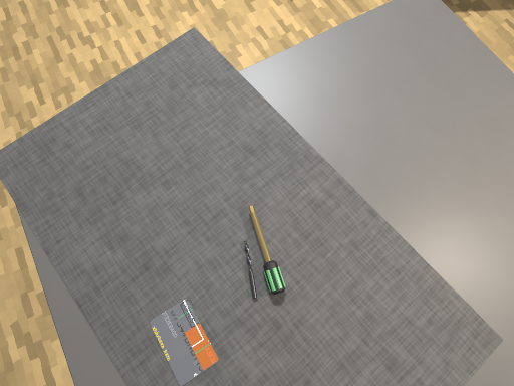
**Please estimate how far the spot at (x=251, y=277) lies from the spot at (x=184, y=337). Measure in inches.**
~4.3 in

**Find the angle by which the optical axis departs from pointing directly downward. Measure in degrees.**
~18°

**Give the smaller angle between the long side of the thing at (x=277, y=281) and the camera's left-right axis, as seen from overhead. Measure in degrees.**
~72°

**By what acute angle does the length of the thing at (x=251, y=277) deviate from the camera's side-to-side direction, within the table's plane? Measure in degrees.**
~80°

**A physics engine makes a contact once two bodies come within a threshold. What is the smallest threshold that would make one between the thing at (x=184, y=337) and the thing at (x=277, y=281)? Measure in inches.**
~3.8 in

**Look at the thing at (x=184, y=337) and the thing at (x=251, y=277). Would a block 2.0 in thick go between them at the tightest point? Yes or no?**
Yes

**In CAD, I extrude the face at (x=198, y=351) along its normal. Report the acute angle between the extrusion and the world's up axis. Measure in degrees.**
~0°

